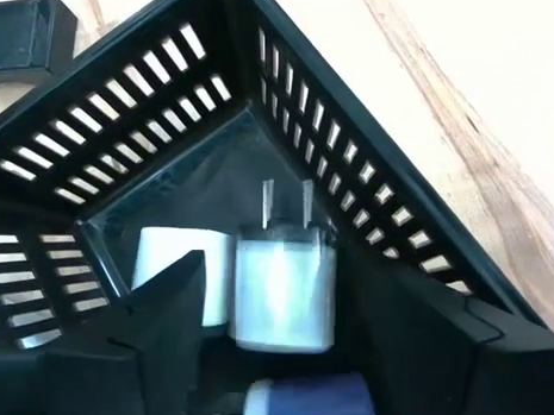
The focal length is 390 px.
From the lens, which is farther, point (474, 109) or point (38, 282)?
point (474, 109)

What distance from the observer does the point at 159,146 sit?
144 millimetres

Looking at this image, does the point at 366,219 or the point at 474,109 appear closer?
the point at 366,219

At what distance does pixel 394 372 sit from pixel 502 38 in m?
0.13

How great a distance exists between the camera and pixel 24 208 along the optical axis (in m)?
0.13

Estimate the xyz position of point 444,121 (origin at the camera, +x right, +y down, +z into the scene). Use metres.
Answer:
(0.060, -0.031, 0.143)

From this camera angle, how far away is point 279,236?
11.1 cm

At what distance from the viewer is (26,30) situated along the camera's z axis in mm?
156

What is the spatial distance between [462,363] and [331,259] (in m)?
0.05

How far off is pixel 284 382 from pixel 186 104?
10.1cm

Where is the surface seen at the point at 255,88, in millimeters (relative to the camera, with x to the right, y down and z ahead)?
(-8, -43, 140)

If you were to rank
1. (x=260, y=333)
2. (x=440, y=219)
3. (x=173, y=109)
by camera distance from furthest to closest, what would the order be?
(x=173, y=109), (x=260, y=333), (x=440, y=219)

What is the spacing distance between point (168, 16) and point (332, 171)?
65mm

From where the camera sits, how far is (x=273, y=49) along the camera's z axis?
10.7 centimetres

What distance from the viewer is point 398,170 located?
87 mm

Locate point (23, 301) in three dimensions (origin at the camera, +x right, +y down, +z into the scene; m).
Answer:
(-0.081, 0.030, 0.118)

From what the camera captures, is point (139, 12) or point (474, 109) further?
point (474, 109)

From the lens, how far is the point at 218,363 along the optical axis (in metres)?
0.13

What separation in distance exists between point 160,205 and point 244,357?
65 millimetres

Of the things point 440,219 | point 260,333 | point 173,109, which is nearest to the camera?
point 440,219

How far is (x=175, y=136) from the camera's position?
14.3 centimetres

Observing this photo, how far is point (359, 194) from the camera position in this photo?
11.2cm

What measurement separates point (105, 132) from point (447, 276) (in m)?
0.11
